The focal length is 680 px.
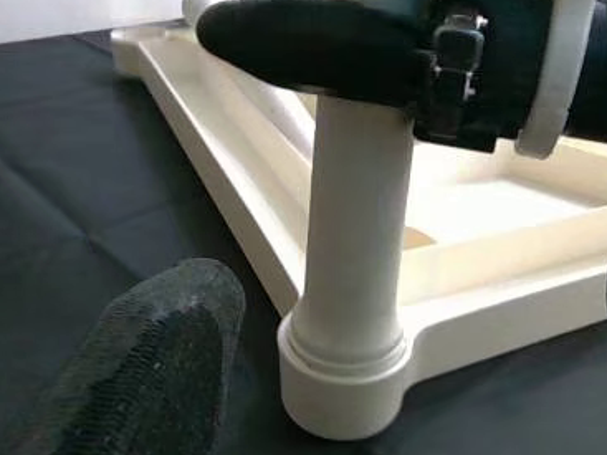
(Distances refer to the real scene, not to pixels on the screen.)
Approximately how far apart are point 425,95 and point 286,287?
0.509 ft

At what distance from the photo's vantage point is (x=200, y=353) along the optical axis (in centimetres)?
8.4

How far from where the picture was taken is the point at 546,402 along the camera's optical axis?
0.961 feet

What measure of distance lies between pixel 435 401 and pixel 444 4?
17.8 centimetres

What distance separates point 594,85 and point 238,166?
318 mm

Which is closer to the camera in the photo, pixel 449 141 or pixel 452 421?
pixel 449 141

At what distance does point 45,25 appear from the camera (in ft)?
2.536

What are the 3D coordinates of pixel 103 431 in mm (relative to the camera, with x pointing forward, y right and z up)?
(64, -18, -19)

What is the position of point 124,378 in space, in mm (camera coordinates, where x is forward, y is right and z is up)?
(70, -18, -15)

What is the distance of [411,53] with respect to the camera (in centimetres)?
18.6

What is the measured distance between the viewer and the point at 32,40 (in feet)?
2.431

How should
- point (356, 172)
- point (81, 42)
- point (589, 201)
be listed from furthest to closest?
point (81, 42) → point (589, 201) → point (356, 172)

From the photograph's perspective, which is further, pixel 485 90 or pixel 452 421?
pixel 452 421

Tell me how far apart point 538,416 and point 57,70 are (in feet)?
1.837

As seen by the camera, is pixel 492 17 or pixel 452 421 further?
pixel 452 421

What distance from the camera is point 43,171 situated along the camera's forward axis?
1.558 feet

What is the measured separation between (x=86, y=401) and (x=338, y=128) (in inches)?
6.31

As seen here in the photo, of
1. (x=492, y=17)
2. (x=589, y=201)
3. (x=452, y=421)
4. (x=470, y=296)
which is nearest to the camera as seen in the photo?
(x=492, y=17)

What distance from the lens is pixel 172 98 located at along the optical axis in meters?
0.497

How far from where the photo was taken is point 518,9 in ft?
0.587

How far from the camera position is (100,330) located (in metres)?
0.079

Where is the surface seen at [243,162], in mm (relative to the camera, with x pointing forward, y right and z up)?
(482, -42, 47)

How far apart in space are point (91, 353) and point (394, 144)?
0.156 meters
